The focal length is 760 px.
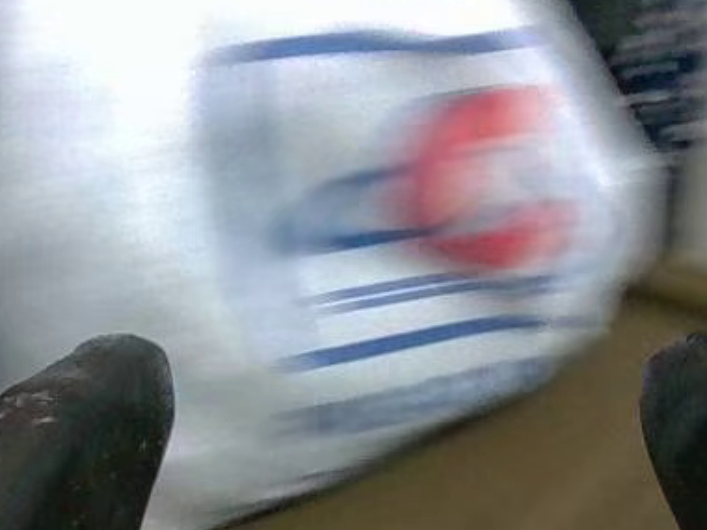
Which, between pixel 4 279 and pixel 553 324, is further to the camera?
pixel 553 324

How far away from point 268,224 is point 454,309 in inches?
2.94

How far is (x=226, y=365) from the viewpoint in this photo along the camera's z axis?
9.32 inches

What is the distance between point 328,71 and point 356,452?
0.129 m

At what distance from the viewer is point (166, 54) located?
234mm

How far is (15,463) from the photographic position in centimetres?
6.4

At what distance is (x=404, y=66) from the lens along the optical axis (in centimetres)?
25.8

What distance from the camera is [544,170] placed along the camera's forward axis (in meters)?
0.287

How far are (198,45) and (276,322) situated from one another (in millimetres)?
88

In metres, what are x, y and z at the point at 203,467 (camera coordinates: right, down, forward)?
(-0.048, 0.065, 0.237)

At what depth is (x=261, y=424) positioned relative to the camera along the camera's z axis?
9.56 inches

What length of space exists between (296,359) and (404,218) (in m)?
0.060

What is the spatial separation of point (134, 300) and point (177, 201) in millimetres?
33

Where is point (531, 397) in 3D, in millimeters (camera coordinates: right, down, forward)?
(73, 54, 306)

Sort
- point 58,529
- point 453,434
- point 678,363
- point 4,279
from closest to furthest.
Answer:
point 58,529
point 678,363
point 4,279
point 453,434

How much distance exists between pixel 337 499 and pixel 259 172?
0.376 ft

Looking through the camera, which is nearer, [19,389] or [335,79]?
[19,389]

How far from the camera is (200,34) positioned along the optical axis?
9.31 inches

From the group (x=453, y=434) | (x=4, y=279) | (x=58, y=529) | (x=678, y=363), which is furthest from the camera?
(x=453, y=434)

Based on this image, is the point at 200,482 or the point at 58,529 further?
the point at 200,482

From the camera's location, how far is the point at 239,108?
0.238m

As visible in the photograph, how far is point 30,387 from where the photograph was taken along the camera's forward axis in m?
0.077

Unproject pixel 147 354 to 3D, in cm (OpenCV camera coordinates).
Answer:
(-2.6, 1.1, 9.5)
